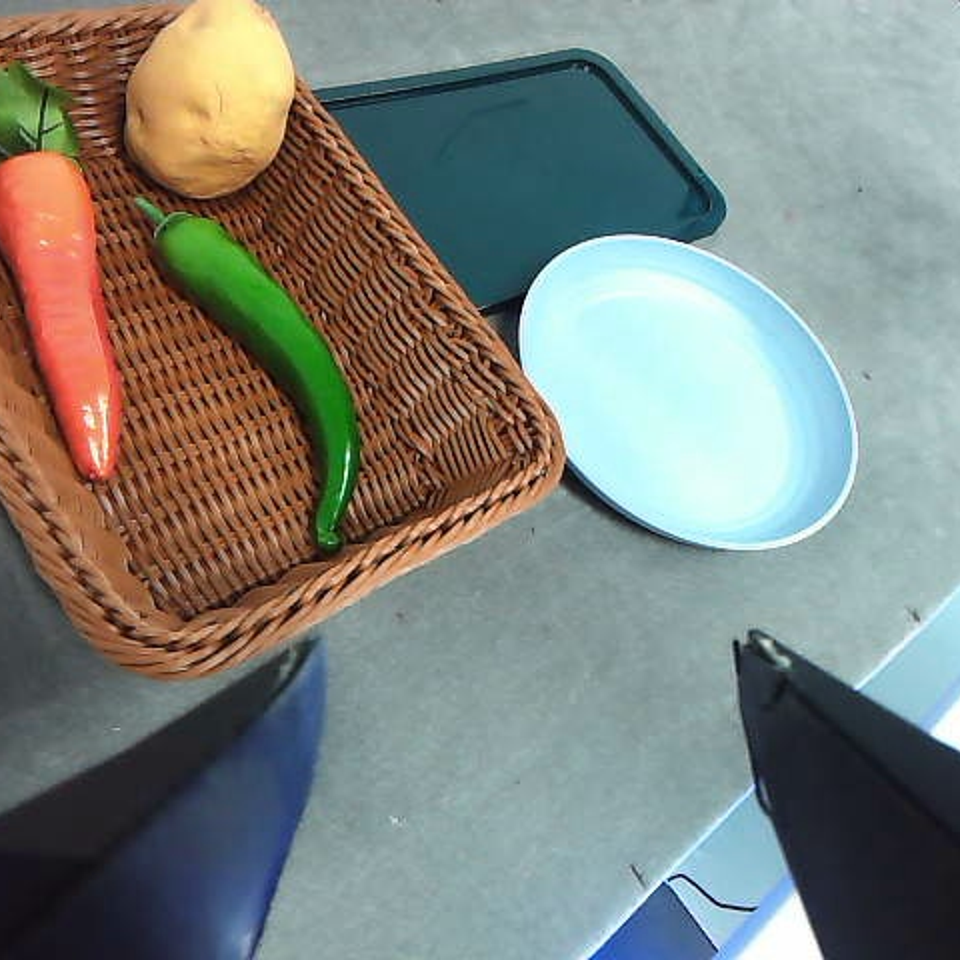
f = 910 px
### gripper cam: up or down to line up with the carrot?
Up.

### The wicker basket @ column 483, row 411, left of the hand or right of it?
Left, I think.

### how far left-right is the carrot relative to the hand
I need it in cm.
Should be 17.9 centimetres left.

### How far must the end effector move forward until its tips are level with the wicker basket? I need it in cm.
I'd say 25.6 centimetres.

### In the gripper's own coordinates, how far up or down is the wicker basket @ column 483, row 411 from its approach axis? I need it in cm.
It's 3.5 centimetres down.

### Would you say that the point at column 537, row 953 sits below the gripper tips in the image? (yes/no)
Yes.

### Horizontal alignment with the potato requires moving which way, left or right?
I'm going with left.

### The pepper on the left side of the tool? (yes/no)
yes

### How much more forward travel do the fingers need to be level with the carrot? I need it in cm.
23.3 centimetres or so.

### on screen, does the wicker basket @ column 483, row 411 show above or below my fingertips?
The wicker basket @ column 483, row 411 appears above the fingertips in the 2D image.

